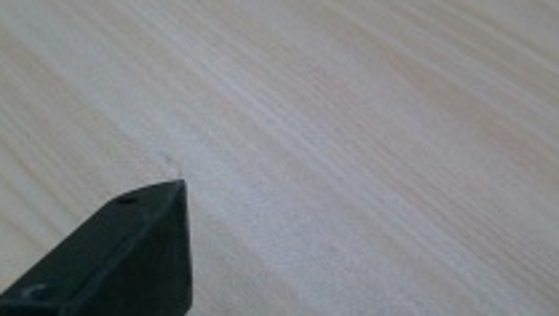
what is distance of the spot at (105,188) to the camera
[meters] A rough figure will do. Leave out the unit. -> 0.15
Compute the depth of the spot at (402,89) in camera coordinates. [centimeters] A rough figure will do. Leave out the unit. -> 17
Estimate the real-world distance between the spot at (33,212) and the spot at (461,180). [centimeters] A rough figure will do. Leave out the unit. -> 11
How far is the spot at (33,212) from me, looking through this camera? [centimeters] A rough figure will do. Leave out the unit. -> 14
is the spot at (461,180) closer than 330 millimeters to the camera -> yes
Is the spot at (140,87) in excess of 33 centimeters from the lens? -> no
